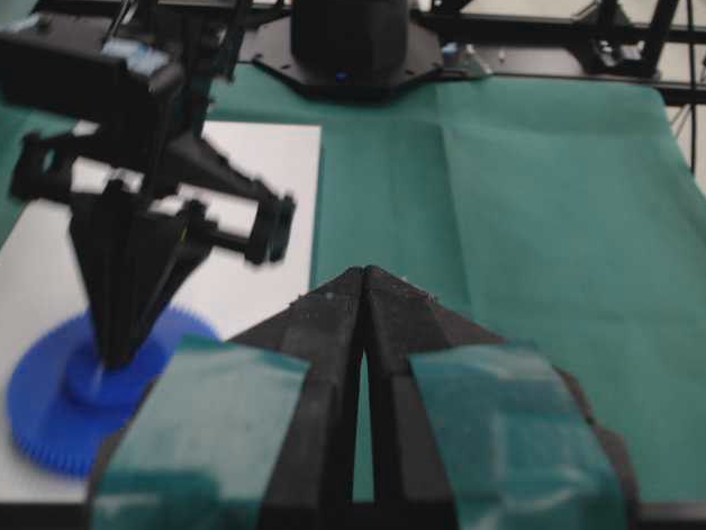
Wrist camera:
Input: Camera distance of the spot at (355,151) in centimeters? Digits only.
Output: 63.8
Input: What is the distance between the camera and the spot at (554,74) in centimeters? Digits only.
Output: 80.0
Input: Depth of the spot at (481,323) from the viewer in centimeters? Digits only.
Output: 47.2
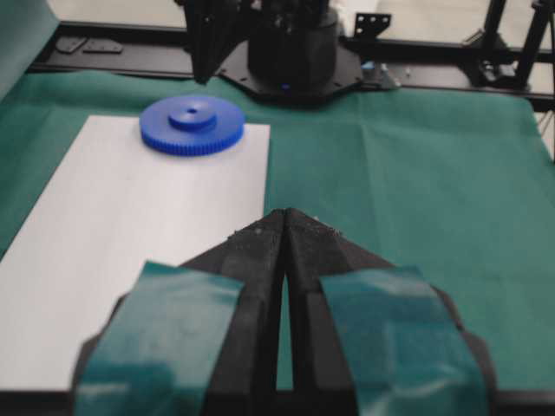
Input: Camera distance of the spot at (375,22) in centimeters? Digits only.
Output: 91.8
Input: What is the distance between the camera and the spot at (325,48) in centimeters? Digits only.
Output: 73.7
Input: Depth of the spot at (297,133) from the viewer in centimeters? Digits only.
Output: 66.9
